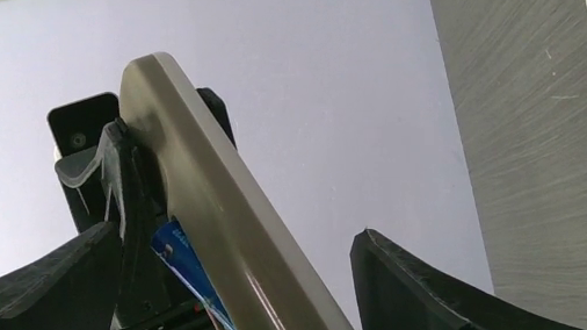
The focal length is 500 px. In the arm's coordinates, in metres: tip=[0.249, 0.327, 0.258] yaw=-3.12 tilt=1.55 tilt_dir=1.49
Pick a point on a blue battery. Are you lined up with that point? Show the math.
Blue battery: at (169, 241)
Where the gripper would land if lowered vertically: right of the image
Gap right in the image ≈ -0.014 m
Gap up in the image ≈ 0.009 m
Image right, in the arm's axes = (cos(yaw), sin(yaw)) = (cos(-3.12), sin(-3.12)) = (-1.000, -0.022)
Image up, in the arm's axes = (-sin(yaw), cos(yaw)) = (0.022, -1.000)
Move = gap right × image right + gap up × image up = -0.014 × (-1.000, -0.022) + 0.009 × (0.022, -1.000) = (0.014, -0.009) m
Goal = tip + move = (0.249, 0.327) + (0.014, -0.009) = (0.263, 0.318) m
Length of the move = √(0.014² + (-0.009)²) = 0.017 m
Lined up (within 0.02 m)? 0.017 < 0.02, so yes
